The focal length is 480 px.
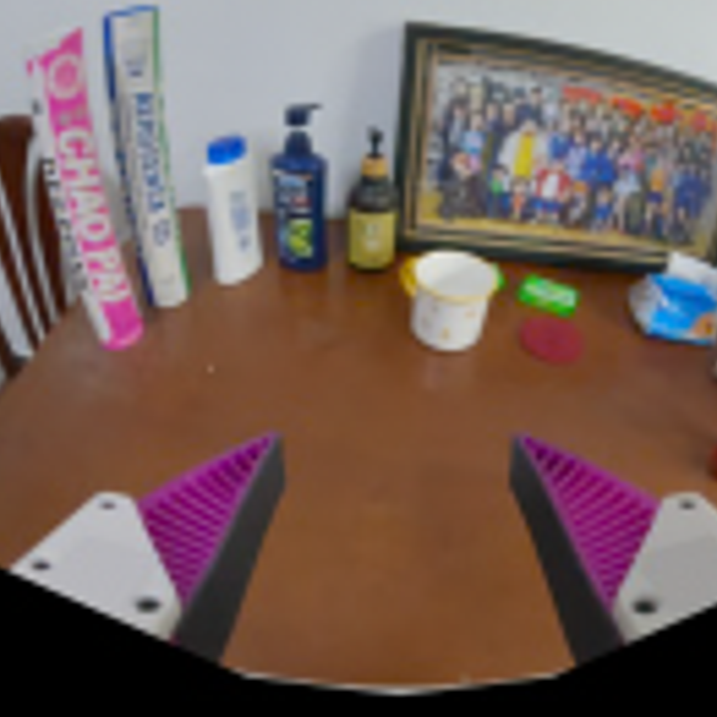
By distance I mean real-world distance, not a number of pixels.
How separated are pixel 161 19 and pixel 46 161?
0.405m

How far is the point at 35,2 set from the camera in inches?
21.02

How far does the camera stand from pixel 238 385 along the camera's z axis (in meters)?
0.532

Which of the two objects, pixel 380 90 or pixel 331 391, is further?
pixel 380 90

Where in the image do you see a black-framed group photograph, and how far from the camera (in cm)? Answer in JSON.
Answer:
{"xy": [577, 150], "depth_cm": 60.2}

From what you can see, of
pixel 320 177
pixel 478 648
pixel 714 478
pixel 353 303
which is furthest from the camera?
pixel 353 303

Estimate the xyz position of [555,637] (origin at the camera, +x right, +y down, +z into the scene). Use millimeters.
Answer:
(156, 253, 332)

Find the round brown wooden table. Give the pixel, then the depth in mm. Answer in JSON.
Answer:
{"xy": [336, 446], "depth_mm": 483}

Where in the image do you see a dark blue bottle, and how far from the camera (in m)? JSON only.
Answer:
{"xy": [298, 194], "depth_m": 0.586}

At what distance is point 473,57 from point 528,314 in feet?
1.216

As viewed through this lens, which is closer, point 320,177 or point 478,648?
point 478,648

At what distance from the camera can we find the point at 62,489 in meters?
0.414

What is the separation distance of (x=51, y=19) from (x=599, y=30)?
959 mm

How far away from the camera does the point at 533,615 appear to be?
351 millimetres

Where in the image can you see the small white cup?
(451,298)

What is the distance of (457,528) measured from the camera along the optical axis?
41.9 cm

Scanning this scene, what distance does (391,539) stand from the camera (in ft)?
1.354

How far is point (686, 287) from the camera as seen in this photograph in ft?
1.785

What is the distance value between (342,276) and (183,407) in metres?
0.300

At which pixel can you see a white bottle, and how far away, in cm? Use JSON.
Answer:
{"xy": [232, 210], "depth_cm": 57.9}

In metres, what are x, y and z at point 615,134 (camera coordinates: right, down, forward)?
(0.383, -0.320, 0.579)

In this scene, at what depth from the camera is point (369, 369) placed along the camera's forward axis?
0.557 meters
